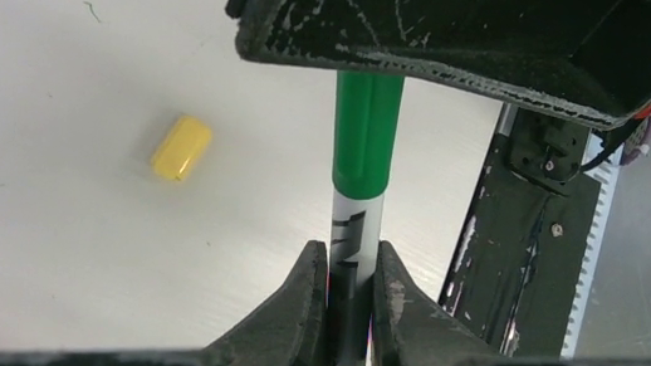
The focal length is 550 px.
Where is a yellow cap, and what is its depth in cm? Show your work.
Position in the image: (181, 150)
Edges: (162, 176), (200, 121)
Span in pixels = sqrt((200 - 162)^2 + (176 - 121)^2) = 67 px
Real span ≈ 4.3 cm
Depth = focal length * real span / span in pixels = 550 * 4.3 / 67 = 35.3 cm
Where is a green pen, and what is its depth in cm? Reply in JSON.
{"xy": [370, 91], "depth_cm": 8.8}
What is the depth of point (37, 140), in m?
0.33
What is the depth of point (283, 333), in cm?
8.2
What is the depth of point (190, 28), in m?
0.38
